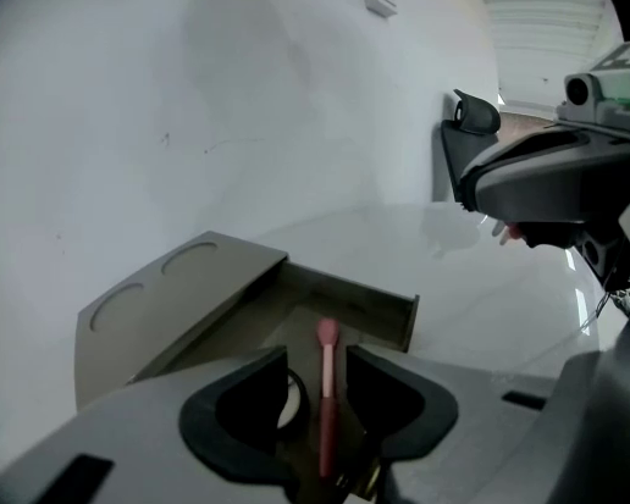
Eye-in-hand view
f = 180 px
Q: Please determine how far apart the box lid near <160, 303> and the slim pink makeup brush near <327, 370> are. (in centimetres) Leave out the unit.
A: 16.3
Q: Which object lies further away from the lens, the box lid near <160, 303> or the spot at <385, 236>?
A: spot at <385, 236>
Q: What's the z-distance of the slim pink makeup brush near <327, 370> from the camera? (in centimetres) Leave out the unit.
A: 11.8
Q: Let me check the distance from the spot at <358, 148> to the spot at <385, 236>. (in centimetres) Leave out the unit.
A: 23.8
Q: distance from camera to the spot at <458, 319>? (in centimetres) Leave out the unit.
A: 14.4
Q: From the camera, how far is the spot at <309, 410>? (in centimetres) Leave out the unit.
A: 9.8
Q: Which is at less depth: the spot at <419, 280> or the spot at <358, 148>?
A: spot at <419, 280>
